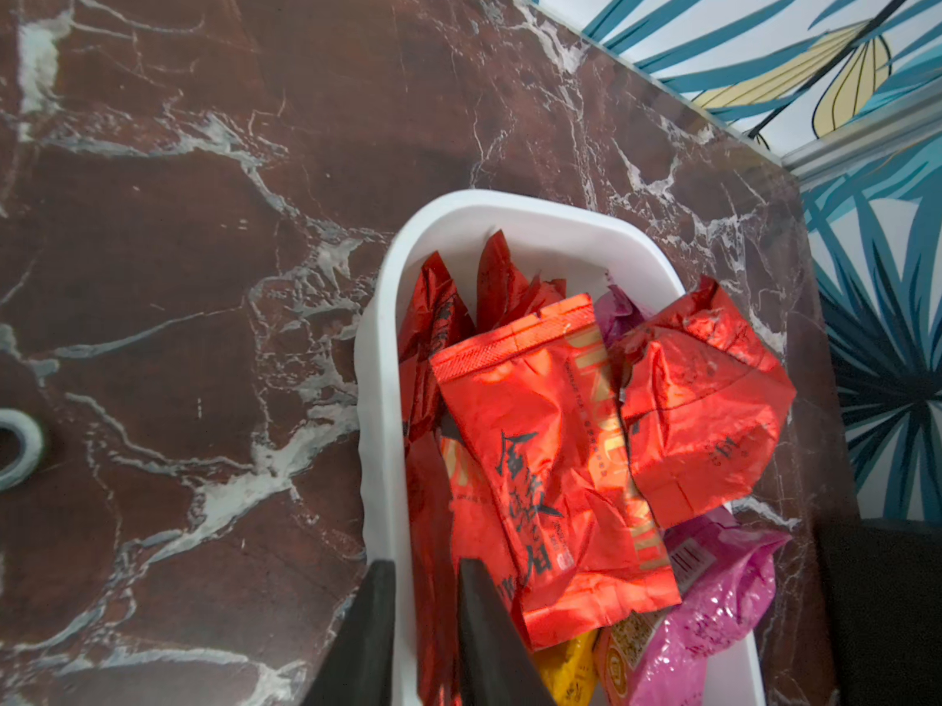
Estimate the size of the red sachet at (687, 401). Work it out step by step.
Real span ≈ 5.9 cm
Edges: (634, 330), (752, 486)
Span in the image = √((752 - 634)² + (486 - 330)²) = 196 px
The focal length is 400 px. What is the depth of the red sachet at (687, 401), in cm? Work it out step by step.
Distance from the camera = focal length · real span / span in the image = 400 · 5.9 / 196 = 12.0 cm
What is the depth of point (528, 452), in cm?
13.0
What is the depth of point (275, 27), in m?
0.189
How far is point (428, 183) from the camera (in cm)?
21.5
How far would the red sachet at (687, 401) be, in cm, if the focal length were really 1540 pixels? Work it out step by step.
Distance from the camera = focal length · real span / span in the image = 1540 · 5.9 / 196 = 46.4 cm
